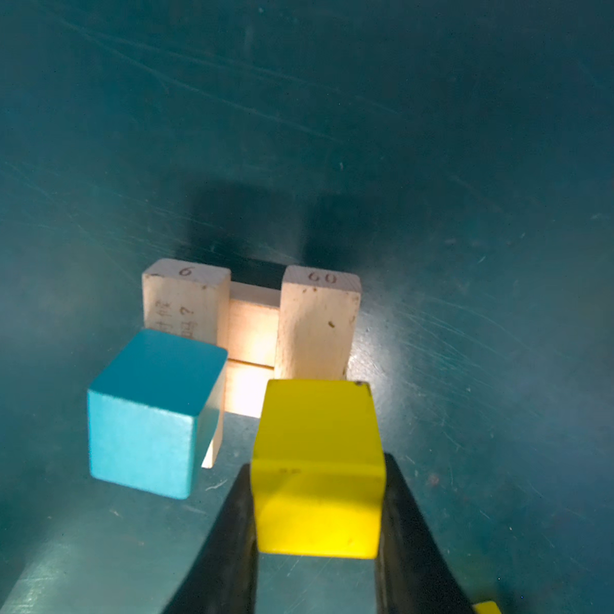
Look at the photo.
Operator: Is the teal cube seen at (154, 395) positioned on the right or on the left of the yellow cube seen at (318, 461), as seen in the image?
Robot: left
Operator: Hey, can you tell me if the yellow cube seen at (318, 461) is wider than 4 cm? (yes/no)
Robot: no
